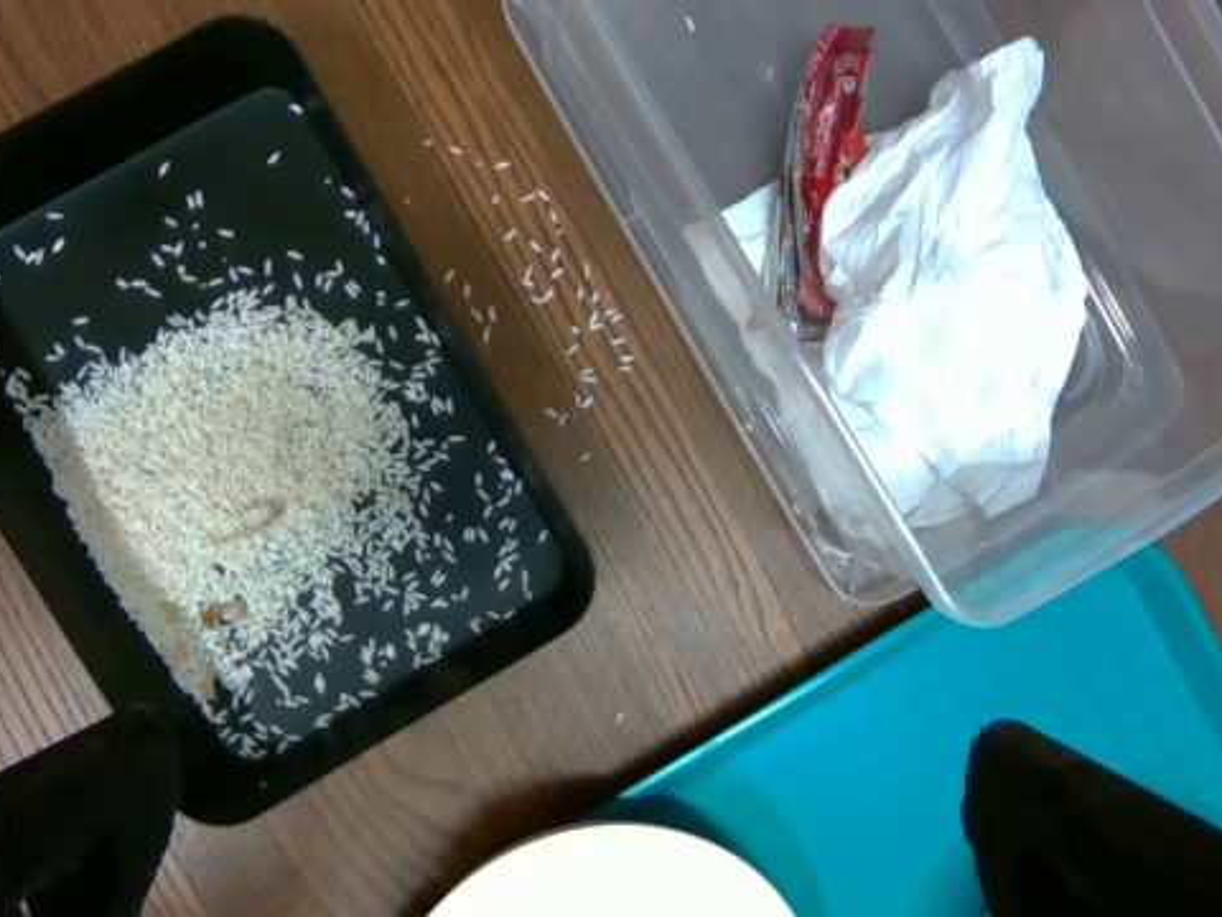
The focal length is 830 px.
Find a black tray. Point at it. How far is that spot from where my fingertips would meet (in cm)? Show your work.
Where the fingertips would meet: at (568, 754), depth ≈ 9.5 cm
Black tray: at (77, 156), depth ≈ 32.8 cm
Ahead = object depth - fingertip depth = 32.8 - 9.5 = 23.3 cm
Right of the fingertips ≈ -19.8 cm
Down from the fingertips ≈ -15.6 cm
Total distance = sqrt(ahead^2 + right^2 + down^2) = sqrt(23.3^2 + (-19.8)^2 + (-15.6)^2) = 34.3 cm
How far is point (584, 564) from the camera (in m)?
0.36
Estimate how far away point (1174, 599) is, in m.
0.37
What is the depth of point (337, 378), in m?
0.35
